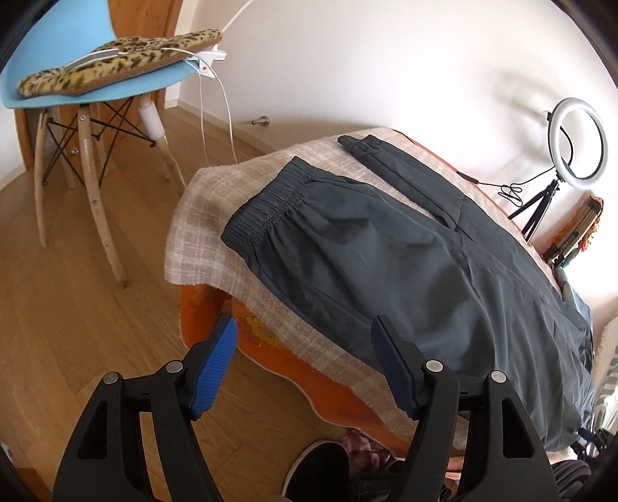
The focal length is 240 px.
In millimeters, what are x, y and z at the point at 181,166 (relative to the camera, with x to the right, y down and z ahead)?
(-458, -335, 753)

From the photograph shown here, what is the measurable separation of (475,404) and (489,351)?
0.127 metres

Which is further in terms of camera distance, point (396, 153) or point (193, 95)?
point (193, 95)

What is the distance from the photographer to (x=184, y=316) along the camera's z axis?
326 millimetres

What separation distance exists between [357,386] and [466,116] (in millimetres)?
713

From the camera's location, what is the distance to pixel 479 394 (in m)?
0.053

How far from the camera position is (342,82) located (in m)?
0.617

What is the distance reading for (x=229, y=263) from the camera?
0.227 meters

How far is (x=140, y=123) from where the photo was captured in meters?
0.864

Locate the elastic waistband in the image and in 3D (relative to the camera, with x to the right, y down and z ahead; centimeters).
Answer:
[267, 205], at (-2.8, -3.8, 17.3)

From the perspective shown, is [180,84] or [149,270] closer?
[149,270]

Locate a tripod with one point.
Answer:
[579, 142]

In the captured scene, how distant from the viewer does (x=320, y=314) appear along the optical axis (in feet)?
0.515

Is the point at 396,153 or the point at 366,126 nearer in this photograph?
the point at 396,153

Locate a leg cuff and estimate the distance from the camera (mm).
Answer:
(359, 145), 302 mm

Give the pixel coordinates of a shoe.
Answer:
[316, 467]

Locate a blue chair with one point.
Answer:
[96,89]

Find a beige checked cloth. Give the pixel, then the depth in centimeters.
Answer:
(216, 216), 20.1 centimeters

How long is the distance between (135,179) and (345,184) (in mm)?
787

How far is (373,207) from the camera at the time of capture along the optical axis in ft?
0.659

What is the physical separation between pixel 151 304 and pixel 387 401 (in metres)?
0.486

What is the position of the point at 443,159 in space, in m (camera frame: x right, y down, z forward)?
(0.420, -0.291, 0.582)

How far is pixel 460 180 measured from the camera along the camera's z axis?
46.4 centimetres
